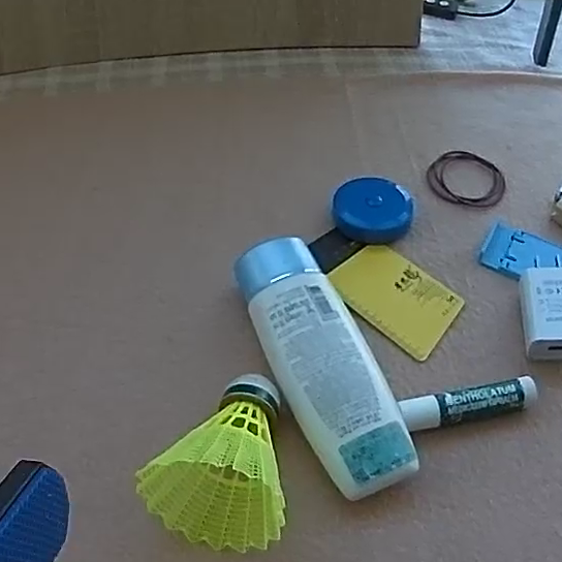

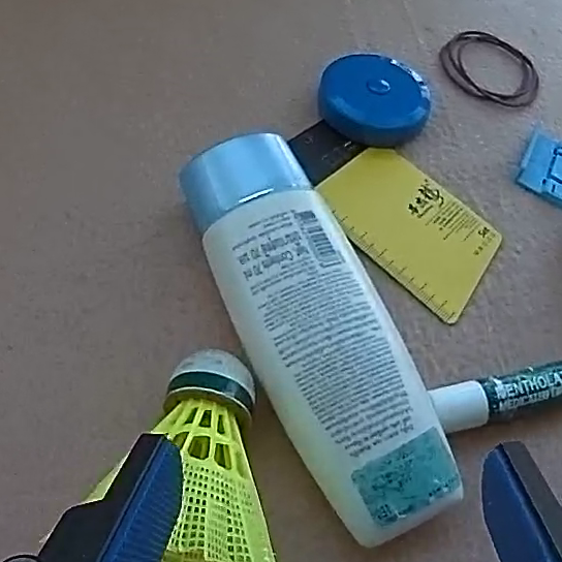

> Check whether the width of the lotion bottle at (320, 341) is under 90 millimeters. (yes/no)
yes
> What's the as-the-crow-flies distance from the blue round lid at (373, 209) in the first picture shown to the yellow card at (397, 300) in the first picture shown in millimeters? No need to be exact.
62
